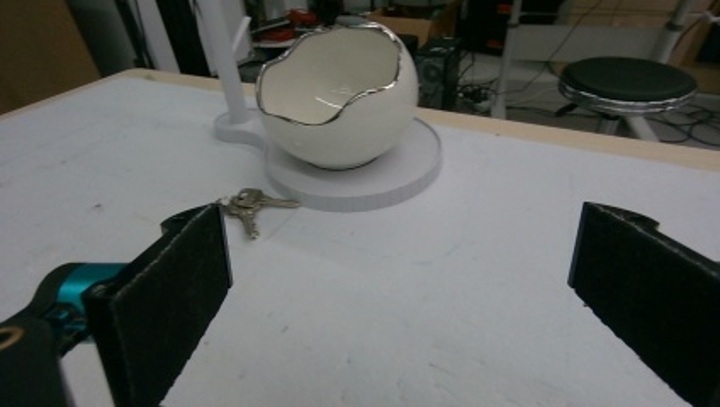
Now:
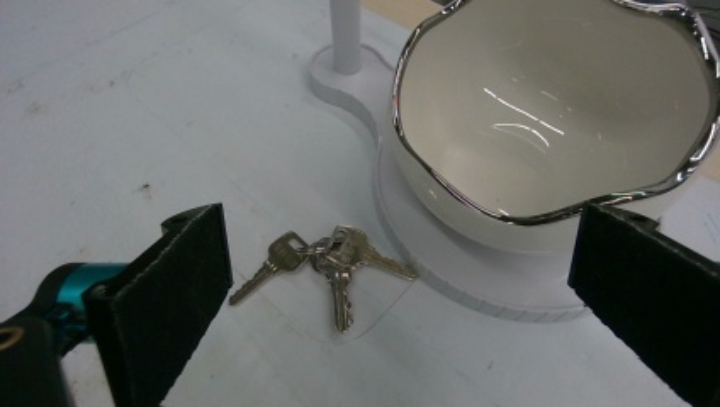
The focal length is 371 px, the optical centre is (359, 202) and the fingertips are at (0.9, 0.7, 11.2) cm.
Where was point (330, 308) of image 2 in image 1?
[242, 232]
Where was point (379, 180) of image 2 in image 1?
[268, 165]
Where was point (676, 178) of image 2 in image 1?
[392, 83]
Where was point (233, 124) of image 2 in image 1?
[163, 164]
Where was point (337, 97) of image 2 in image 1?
[235, 136]
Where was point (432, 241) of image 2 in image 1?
[303, 180]
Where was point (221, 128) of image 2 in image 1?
[154, 168]
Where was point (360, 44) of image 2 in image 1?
[247, 109]
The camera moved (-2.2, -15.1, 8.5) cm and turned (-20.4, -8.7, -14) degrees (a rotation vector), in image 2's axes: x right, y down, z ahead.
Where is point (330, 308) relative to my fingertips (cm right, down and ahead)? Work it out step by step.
Match in image 1: (242, 232)
Lens distortion: small
Without the rotation = (242, 232) rotated by (20.4, 8.7, 14) degrees = (310, 76)
Shift in y = 76 - 308 = -232 px
Pixels from centre = 76 - 202 = -126 px
Depth = (focal length * move down - pixels from centre * move ahead) / shift = (371 * (-15.1) - (-126) * 8.5) / (-232) = (-5602.1 - (-1071)) / (-232) = -4531.1 / (-232) = 19.5 cm
Right of the camera = (x - centre x) * depth / focal length = (330 - 359) * 19.5 / 371 = -1.5 cm
Down from the camera = (y - centre y) * depth / focal length = (308 - 202) * 19.5 / 371 = 5.6 cm
Offset = (right, down, depth) - fingertips = (-1.5, 5.6, 19.5) - (0.9, 0.7, 11.2) = (-2.4, 4.9, 8.3) cm
Between the fingers? no
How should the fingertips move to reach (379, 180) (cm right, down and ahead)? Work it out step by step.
Match in image 1: (268, 165)
Lens distortion: small
Without the rotation = (268, 165) rotated by (20.4, 8.7, 14) degrees = (349, 7)
Shift in y = 7 - 180 = -173 px
Pixels from centre = 7 - 202 = -195 px
Depth = (focal length * move down - pixels from centre * move ahead) / shift = (371 * (-15.1) - (-195) * 8.5) / (-173) = (-5602.1 - (-1657.5)) / (-173) = -3944.6 / (-173) = 22.8 cm
Right of the camera = (x - centre x) * depth / focal length = (379 - 359) * 22.8 / 371 = 1.2 cm
Down from the camera = (y - centre y) * depth / focal length = (180 - 202) * 22.8 / 371 = -1.4 cm
Offset = (right, down, depth) - fingertips = (1.2, -1.4, 22.8) - (0.9, 0.7, 11.2) = (0.3, -2.1, 11.6) cm
Between the fingers? no
